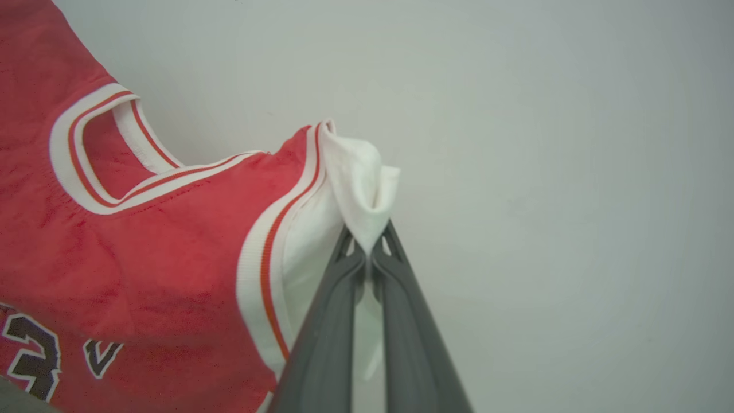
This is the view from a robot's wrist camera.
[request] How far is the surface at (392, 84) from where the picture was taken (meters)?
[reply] 0.223 m.
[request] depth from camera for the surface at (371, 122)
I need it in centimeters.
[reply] 22.6 cm.
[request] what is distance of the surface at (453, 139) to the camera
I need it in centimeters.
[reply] 22.5 cm.
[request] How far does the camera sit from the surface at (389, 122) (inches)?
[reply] 8.9 in.
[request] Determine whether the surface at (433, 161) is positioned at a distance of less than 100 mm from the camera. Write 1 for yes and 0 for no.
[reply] 0
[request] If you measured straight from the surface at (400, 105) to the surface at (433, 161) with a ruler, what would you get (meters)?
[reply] 0.052 m.
